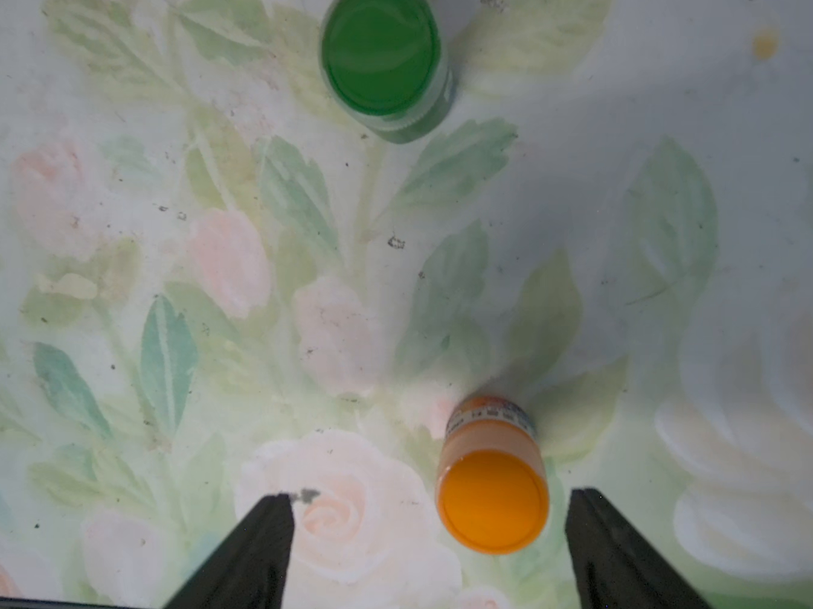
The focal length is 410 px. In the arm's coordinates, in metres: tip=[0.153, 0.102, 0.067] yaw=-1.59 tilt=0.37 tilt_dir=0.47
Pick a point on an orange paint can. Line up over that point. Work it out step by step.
Orange paint can: pixel (491, 470)
Going straight down, the gripper lands at: (447, 409)
Error right in the image ≈ 0.016 m
Error up in the image ≈ -0.003 m
Image right, in the arm's axes = (cos(yaw), sin(yaw)) = (cos(-1.59), sin(-1.59)) = (-0.019, -1.000)
Image up, in the arm's axes = (-sin(yaw), cos(yaw)) = (1.000, -0.019)
Move = error right × image right + error up × image up = 0.016 × (-0.019, -1.000) + (-0.003) × (1.000, -0.019) = (-0.003, -0.016) m
New position = tip + move = (0.153, 0.102) + (-0.003, -0.016) = (0.150, 0.086) m
Length of the move = √((-0.003)² + (-0.016)²) = 0.016 m
Lined up before moving (within 0.02 m)? 0.016 < 0.02, so yes
